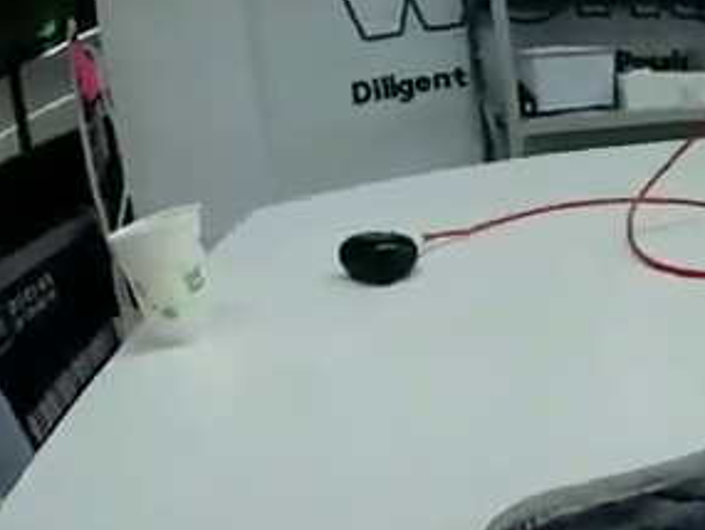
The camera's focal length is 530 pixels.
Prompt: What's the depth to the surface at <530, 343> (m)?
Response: Roughly 0.202 m.

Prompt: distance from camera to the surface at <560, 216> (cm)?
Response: It's about 36.5 cm away.

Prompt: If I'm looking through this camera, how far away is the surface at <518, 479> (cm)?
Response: Looks like 13.4 cm.

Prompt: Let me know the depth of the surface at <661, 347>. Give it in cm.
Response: It's 19.0 cm away.

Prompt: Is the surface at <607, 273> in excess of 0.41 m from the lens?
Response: No.

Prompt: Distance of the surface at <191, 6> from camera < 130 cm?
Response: No.

